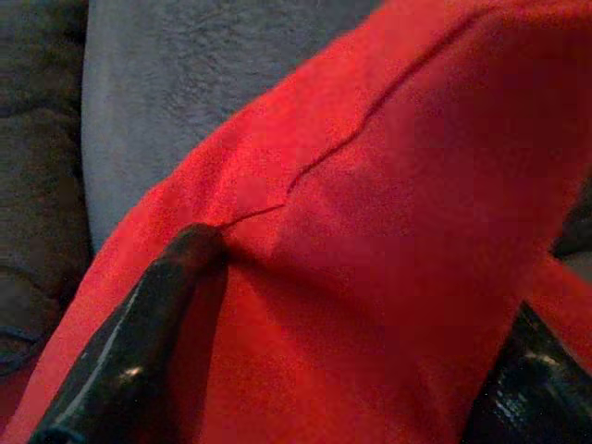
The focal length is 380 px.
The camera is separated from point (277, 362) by eight centimetres.
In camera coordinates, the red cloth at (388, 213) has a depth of six centimetres.
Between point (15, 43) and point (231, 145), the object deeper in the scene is point (15, 43).
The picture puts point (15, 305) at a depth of nineteen centimetres.
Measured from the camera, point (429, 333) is six centimetres away.
